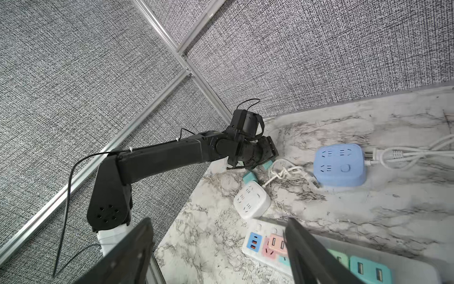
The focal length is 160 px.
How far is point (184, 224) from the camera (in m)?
0.66
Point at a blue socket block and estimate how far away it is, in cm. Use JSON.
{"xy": [254, 241], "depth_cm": 39.0}
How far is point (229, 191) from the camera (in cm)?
61.9
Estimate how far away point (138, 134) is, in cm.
72.6
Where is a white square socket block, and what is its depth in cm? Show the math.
Location: (251, 201)
Edge pixels: (239, 214), (263, 189)
Size in pixels = sqrt((263 - 239)^2 + (214 - 189)^2) = 35 px
True size ≈ 10.0 cm
Depth = focal length * true size / size in pixels = 160 * 10.0 / 35 = 45.7 cm
